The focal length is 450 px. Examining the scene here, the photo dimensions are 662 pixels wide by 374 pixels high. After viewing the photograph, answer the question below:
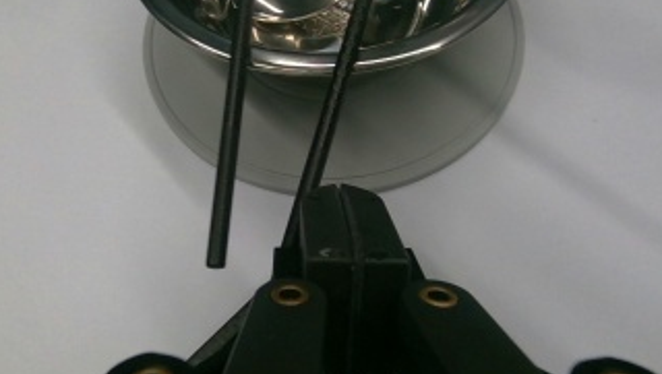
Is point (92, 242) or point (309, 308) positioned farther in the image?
point (92, 242)

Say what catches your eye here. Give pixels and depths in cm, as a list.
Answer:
- grey round mat [435,114]: 17.5 cm
- thin black rod [342,75]: 11.1 cm

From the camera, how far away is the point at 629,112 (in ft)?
0.60

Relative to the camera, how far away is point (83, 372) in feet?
0.46

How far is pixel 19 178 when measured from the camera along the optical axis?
0.17 m

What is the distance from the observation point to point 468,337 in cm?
6.2

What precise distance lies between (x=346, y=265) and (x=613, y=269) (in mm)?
123

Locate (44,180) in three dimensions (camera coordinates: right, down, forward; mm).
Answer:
(-112, -2, 166)

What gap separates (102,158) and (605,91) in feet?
0.66

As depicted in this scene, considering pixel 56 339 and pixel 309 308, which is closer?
pixel 309 308

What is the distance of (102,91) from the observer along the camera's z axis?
0.18 metres

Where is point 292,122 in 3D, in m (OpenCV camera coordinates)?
(-0.015, -0.025, 0.172)

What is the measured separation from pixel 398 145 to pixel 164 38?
0.361 ft

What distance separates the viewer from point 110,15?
7.86 inches

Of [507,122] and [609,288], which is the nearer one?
[609,288]

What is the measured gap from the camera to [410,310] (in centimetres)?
6.8

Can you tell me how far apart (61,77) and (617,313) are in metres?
0.23

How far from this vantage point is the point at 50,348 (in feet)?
0.47
